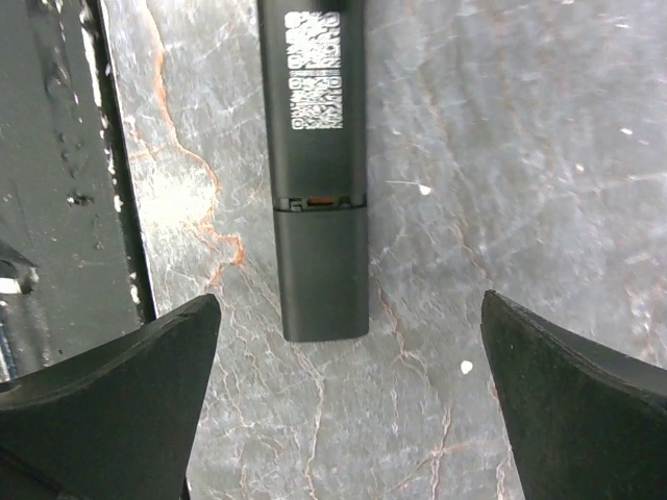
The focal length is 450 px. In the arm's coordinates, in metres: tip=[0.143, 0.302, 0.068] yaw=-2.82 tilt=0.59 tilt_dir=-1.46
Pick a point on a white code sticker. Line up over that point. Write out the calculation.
White code sticker: pixel (311, 26)
Where the gripper would land: (335, 259)
Gap right in the image ≈ -0.007 m
Gap up in the image ≈ 0.089 m
Image right, in the arm's axes = (cos(yaw), sin(yaw)) = (cos(-2.82), sin(-2.82)) = (-0.949, -0.316)
Image up, in the arm's axes = (-sin(yaw), cos(yaw)) = (0.316, -0.949)
Move = gap right * image right + gap up * image up = -0.007 * (-0.949, -0.316) + 0.089 * (0.316, -0.949) = (0.035, -0.082) m
Target = tip + move = (0.143, 0.302) + (0.035, -0.082) = (0.178, 0.220) m
Length of the move = sqrt(0.035^2 + (-0.082)^2) = 0.089 m
Lined up already (within 0.02 m)? 0.089 >= 0.02, so no
